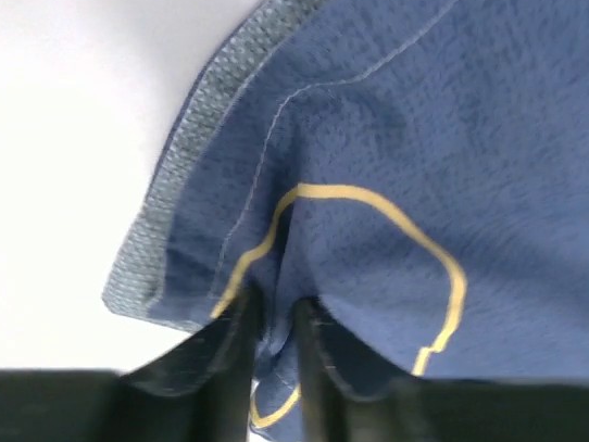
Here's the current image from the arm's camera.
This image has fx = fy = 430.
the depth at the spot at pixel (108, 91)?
10.4 cm
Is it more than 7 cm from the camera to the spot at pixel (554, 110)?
yes
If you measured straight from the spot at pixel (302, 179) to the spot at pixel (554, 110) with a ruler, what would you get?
7.8 cm
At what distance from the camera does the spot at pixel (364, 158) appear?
12.7 cm
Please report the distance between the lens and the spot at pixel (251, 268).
14.5 cm
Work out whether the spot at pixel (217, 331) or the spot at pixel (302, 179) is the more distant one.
the spot at pixel (302, 179)
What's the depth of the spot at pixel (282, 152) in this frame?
12.7 cm
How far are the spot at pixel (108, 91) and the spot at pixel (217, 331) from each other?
6.5 cm
